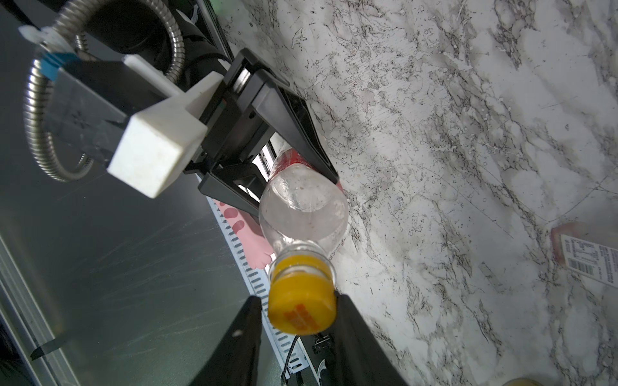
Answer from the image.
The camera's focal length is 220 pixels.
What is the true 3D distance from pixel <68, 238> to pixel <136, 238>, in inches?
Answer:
4.9 in
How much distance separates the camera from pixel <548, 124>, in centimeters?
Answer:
32.3 cm
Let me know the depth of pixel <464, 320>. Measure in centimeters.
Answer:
35.4 cm
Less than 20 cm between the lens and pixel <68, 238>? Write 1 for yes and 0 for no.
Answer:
0
